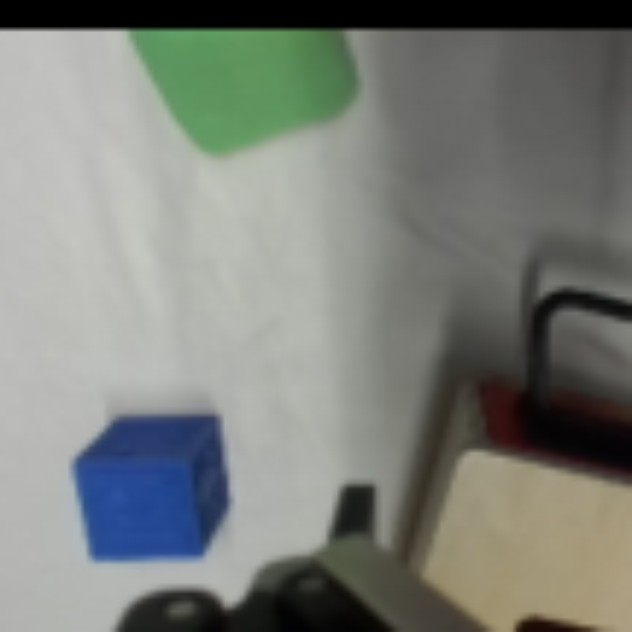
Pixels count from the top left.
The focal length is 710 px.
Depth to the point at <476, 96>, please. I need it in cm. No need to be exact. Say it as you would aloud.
thirty-four centimetres
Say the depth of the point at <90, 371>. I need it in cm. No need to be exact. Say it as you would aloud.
forty centimetres
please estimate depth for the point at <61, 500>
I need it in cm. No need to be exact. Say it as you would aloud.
forty-two centimetres
